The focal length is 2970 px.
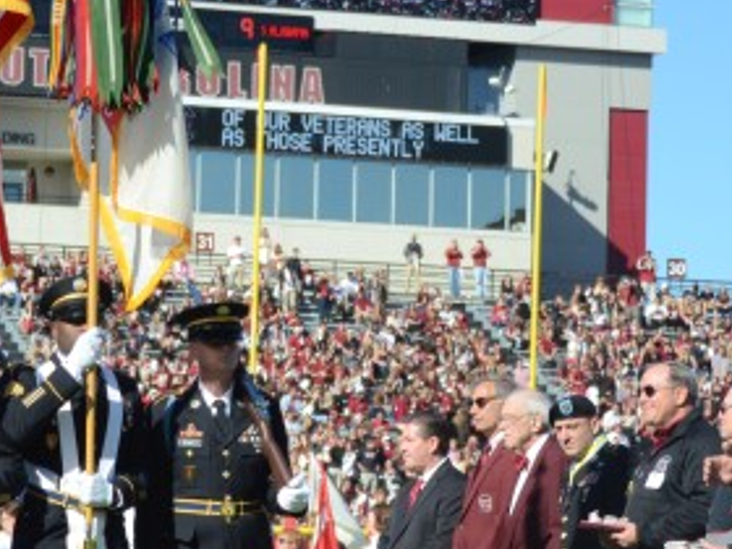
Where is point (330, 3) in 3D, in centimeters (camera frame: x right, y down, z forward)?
(-88, -677, 7441)

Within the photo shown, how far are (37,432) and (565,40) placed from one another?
2596 inches

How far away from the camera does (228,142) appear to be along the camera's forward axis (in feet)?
228

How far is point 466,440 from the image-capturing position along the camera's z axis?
2067cm

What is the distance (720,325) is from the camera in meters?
60.6

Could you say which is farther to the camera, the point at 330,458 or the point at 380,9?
the point at 380,9

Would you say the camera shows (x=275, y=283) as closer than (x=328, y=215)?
Yes

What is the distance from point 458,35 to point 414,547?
59455 millimetres

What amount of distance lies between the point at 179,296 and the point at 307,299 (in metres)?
2.66

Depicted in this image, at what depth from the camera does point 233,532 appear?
42.4 feet

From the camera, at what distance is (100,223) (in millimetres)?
15199

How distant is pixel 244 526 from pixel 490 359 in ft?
144

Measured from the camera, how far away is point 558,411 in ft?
52.1

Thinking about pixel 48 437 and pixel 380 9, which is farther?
pixel 380 9

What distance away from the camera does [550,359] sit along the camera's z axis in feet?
193

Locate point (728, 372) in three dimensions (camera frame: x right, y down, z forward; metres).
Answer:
(6.60, 1.79, 54.54)

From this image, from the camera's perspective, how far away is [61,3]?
47.9 feet

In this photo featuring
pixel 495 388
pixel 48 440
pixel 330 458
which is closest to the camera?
pixel 48 440

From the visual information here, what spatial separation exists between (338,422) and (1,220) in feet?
121

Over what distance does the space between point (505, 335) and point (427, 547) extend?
1760 inches

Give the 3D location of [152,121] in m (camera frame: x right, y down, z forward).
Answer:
(-1.04, -0.75, 14.52)

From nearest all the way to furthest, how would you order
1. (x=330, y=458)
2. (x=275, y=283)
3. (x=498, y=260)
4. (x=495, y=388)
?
(x=495, y=388) → (x=330, y=458) → (x=275, y=283) → (x=498, y=260)

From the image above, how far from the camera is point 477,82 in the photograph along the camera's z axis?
76.4m
